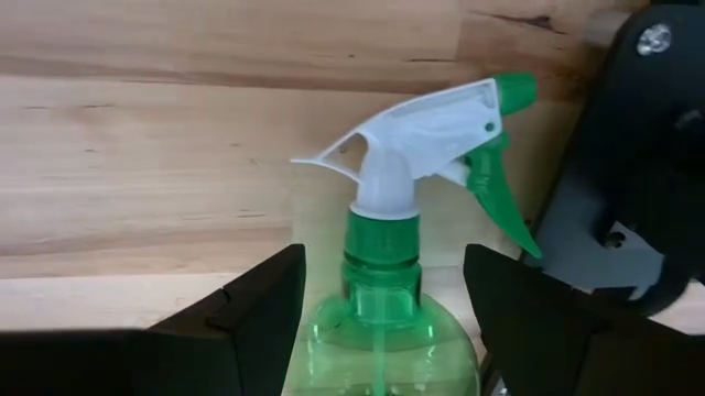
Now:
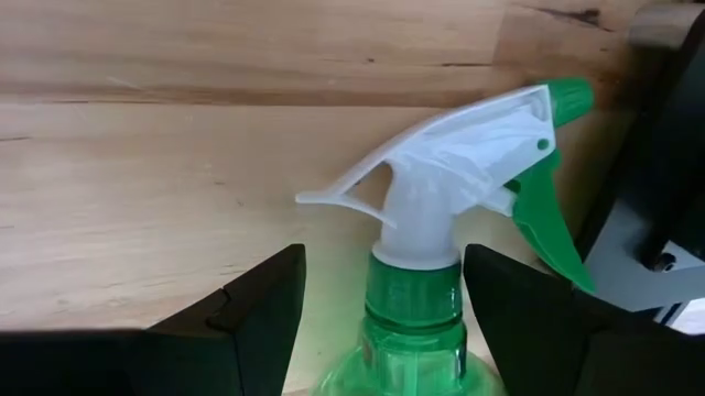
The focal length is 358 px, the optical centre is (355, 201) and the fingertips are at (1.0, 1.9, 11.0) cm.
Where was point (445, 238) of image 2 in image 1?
[408, 196]
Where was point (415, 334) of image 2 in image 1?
[382, 271]
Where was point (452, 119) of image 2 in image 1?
[411, 103]
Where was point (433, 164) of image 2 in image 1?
[397, 139]
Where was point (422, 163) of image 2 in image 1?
[388, 137]
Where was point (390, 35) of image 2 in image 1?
[367, 37]
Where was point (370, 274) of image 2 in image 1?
[348, 224]
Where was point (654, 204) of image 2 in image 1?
[604, 185]
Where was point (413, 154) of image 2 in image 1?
[381, 130]
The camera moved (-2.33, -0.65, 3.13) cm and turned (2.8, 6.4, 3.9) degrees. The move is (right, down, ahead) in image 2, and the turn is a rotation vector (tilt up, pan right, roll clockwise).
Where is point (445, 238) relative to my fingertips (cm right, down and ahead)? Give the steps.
In image 1: (408, 196)
Lens distortion: small
Without the rotation = (408, 196) rotated by (-2.8, -6.4, -3.9) degrees = (368, 211)
Parallax in x = 368 − 445 = -77 px
Pixels from centre = 368 − 355 = 13 px
Depth = (focal length × move right − pixels from centre × move ahead) / parallax = (358 × (-2.33) − 13 × 3.13) / (-77) = (-834.14 − 40.69) / (-77) = -874.83 / (-77) = 11.4 cm
Right of the camera = (x − centre x) × depth / focal length = (445 − 355) × 11.4 / 358 = 2.9 cm
Down from the camera = (y − centre y) × depth / focal length = (238 − 201) × 11.4 / 358 = 1.2 cm
Offset = (right, down, depth) − fingertips = (2.9, 1.2, 11.4) − (1.0, 1.9, 11.0) = (1.9, -0.7, 0.4) cm
Between the fingers? maybe
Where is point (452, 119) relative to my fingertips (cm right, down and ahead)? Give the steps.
In image 1: (411, 103)
Lens distortion: small
Without the rotation = (411, 103) rotated by (-2.8, -6.4, -3.9) degrees = (364, 120)
Parallax in x = 364 − 452 = -88 px
Pixels from centre = 364 − 355 = 9 px
Depth = (focal length × move right − pixels from centre × move ahead) / parallax = (358 × (-2.33) − 9 × 3.13) / (-88) = (-834.14 − 28.17) / (-88) = -862.31 / (-88) = 9.8 cm
Right of the camera = (x − centre x) × depth / focal length = (452 − 355) × 9.8 / 358 = 2.7 cm
Down from the camera = (y − centre y) × depth / focal length = (119 − 201) × 9.8 / 358 = -2.2 cm
Offset = (right, down, depth) − fingertips = (2.7, -2.2, 9.8) − (1.0, 1.9, 11.0) = (1.7, -4.1, -1.2) cm
Between the fingers? no
